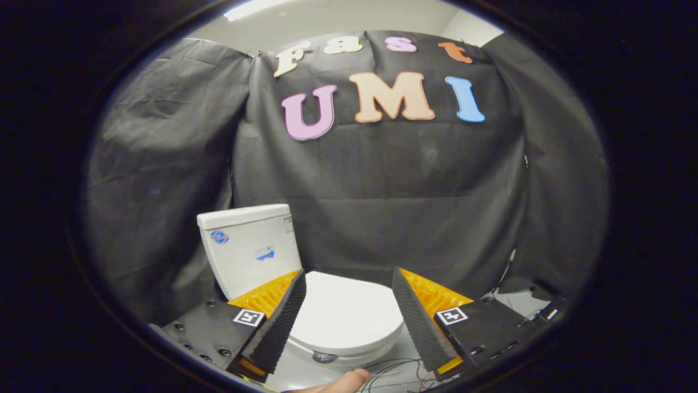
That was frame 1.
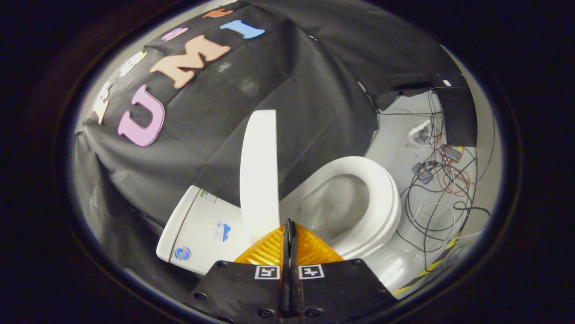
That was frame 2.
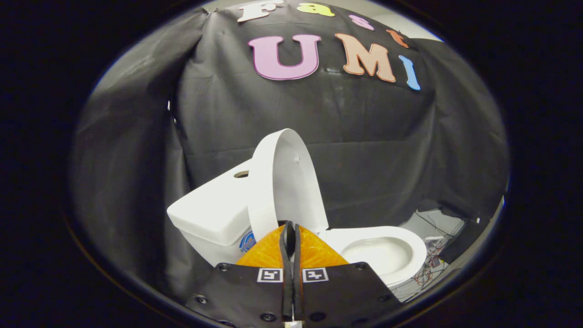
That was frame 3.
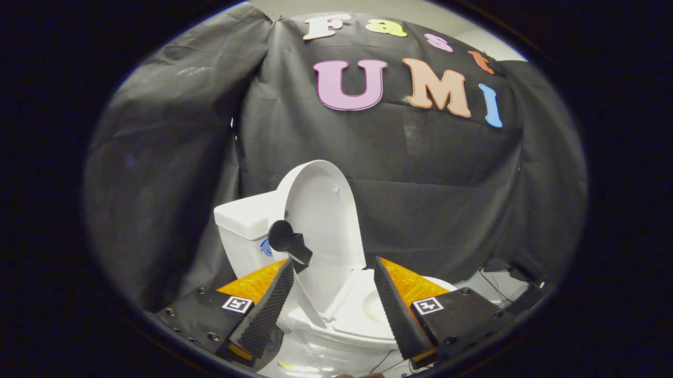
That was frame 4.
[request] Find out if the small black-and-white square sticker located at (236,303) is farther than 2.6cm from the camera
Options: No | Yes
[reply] Yes
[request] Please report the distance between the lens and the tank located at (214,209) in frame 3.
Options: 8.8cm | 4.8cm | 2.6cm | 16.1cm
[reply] 16.1cm
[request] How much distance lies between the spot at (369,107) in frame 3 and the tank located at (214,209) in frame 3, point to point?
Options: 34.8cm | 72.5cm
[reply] 72.5cm
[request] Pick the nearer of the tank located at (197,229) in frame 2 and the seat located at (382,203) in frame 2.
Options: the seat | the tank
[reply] the seat
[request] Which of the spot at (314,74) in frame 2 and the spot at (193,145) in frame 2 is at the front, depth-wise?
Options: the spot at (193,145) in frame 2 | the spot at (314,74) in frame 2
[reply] the spot at (193,145) in frame 2
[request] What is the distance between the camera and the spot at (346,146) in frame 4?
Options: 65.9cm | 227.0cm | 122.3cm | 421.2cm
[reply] 65.9cm
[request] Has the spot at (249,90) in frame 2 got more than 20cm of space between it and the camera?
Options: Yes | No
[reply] Yes
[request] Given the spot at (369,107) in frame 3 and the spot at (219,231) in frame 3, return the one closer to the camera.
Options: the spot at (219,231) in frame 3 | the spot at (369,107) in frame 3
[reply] the spot at (219,231) in frame 3
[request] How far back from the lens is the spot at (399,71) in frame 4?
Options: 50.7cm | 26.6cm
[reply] 50.7cm
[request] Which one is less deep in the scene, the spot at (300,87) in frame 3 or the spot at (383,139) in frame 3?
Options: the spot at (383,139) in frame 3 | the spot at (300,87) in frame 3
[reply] the spot at (300,87) in frame 3
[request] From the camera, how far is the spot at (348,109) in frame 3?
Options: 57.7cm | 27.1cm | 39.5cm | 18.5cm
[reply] 57.7cm
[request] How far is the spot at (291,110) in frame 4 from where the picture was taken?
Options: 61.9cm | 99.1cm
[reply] 61.9cm
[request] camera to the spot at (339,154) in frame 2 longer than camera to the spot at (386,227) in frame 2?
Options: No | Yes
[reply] Yes
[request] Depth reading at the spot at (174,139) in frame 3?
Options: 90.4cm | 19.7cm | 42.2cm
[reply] 42.2cm
